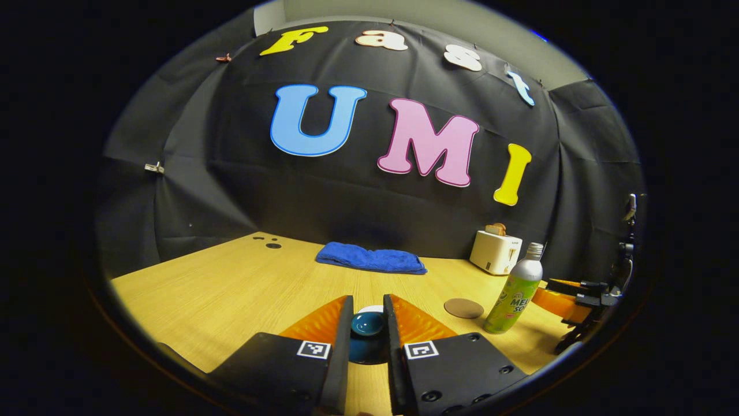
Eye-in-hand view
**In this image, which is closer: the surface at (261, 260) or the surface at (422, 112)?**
Weighing the surface at (261, 260) against the surface at (422, 112) for camera distance, the nearer is the surface at (261, 260).

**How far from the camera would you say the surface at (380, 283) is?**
The surface at (380, 283) has a depth from the camera of 46.6 centimetres.

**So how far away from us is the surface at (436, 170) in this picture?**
The camera is separated from the surface at (436, 170) by 68.9 centimetres.

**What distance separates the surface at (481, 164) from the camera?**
The surface at (481, 164) appears at a camera distance of 69.2 centimetres.

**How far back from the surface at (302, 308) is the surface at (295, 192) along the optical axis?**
The front-to-back separation from the surface at (302, 308) back to the surface at (295, 192) is 39.6 centimetres.

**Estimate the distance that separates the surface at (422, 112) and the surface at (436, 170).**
Straight-line distance, the surface at (422, 112) to the surface at (436, 170): 27.8 centimetres.

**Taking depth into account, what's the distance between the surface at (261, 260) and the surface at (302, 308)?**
The 3D distance between the surface at (261, 260) and the surface at (302, 308) comes to 26.3 centimetres.

